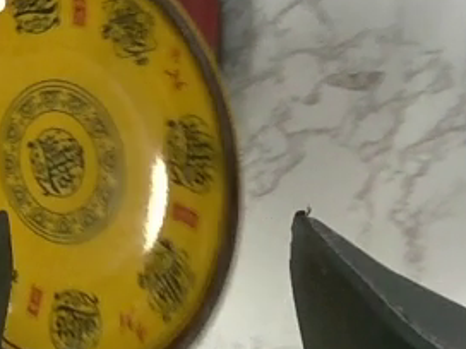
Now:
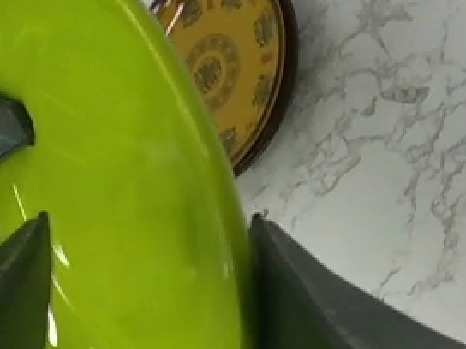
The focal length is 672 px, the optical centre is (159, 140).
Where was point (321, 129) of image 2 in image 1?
[254, 119]
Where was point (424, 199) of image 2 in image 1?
[381, 205]
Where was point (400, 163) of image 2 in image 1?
[351, 161]
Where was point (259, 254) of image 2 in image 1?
on the gripper
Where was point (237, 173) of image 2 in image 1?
hidden
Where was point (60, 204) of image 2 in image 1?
out of view
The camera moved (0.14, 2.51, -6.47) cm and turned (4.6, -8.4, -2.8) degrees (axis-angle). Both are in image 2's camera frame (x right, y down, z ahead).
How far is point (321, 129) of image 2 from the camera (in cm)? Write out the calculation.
Same point in image 1: (254, 119)
Lens distortion: small
Corrected for the turn = (254, 119) rotated by (-4.6, 8.4, 2.8) degrees = (357, 181)
Parallax in y = 181 - 129 = 52 px
Pixels from centre = 181 - 140 = 41 px
Depth = (focal length * move down - pixels from centre * move ahead) / parallax = (672 * 2.51 - 41 * (-6.47)) / 52 = (1686.72 - (-265.27)) / 52 = 1951.99 / 52 = 37.5 cm
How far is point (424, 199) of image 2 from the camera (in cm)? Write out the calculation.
Same point in image 1: (381, 205)
Lens distortion: small
Corrected for the turn = (381, 205) rotated by (-4.6, 8.4, 2.8) degrees = (495, 280)
Parallax in y = 280 - 199 = 81 px
Pixels from centre = 280 - 140 = 140 px
Depth = (focal length * move down - pixels from centre * move ahead) / parallax = (672 * 2.51 - 140 * (-6.47)) / 81 = (1686.72 - (-905.8)) / 81 = 2592.52 / 81 = 32.0 cm
